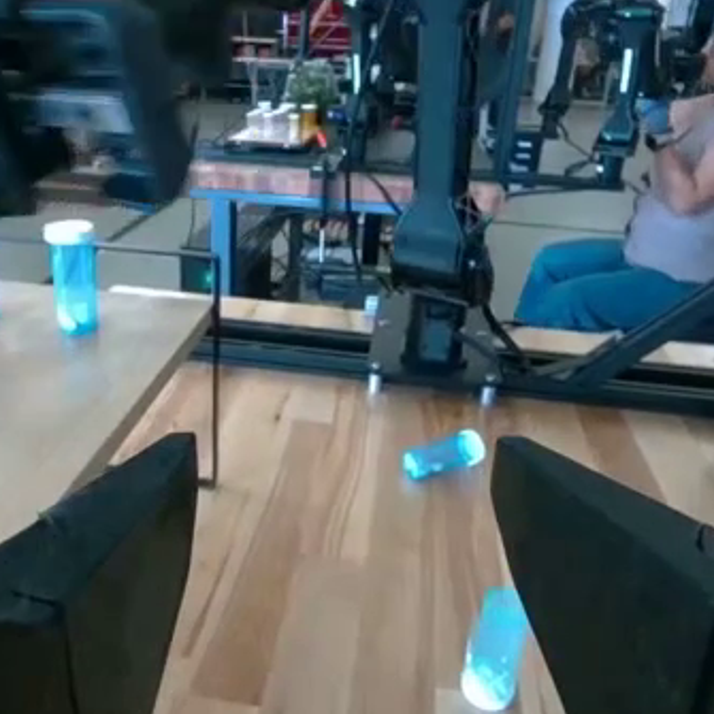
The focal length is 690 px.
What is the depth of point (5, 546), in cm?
6.7
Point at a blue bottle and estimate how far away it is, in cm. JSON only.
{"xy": [501, 621], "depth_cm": 33.1}
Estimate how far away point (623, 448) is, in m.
0.58
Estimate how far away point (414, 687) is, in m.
0.36
